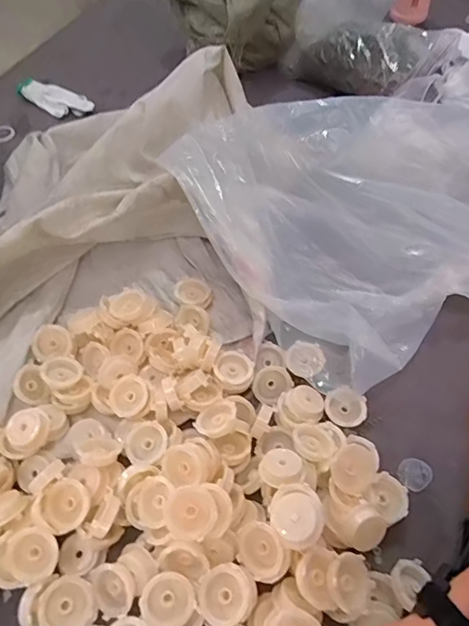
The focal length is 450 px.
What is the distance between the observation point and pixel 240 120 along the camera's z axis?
29.62 inches

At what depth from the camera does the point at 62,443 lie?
595 mm

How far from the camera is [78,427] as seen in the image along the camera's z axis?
59.2cm

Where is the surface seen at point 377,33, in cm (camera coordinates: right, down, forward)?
(31.6, -61.8, 99.8)

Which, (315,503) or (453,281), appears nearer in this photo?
(315,503)

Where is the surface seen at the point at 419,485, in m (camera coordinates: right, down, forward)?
(0.231, 0.216, 0.565)

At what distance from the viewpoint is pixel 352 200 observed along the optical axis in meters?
0.696

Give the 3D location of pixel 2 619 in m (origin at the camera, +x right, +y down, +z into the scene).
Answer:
(-0.261, 0.344, 0.508)

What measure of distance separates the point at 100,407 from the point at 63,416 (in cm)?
4.8

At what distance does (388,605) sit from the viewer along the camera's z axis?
488mm

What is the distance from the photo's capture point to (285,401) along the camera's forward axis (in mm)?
604

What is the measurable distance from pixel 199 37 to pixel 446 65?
1.917 ft

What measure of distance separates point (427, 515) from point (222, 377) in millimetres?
302

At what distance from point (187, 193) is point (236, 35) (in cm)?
58.0

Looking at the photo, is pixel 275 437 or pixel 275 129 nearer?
pixel 275 437

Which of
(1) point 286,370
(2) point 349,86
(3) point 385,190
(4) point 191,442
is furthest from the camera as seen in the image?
(2) point 349,86

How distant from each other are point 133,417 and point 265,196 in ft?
1.323

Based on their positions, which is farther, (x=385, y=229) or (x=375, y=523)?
(x=385, y=229)

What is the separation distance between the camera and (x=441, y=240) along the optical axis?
2.254ft

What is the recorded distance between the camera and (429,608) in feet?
1.189

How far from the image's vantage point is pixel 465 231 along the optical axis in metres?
0.712

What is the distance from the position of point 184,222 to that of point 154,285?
134 mm

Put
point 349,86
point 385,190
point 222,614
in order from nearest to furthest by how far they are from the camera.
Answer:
point 222,614 → point 385,190 → point 349,86
